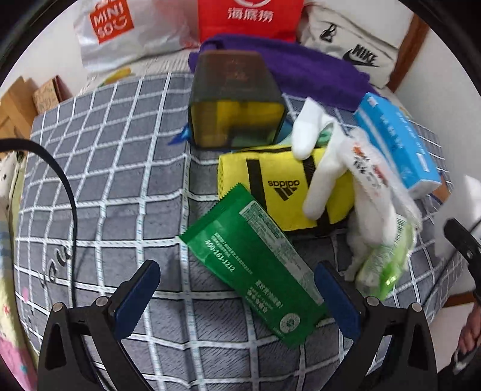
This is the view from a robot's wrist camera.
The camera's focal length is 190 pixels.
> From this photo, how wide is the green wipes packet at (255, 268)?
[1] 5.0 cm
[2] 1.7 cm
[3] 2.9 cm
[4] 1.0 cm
1
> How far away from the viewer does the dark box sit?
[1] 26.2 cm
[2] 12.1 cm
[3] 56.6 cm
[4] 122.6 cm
2
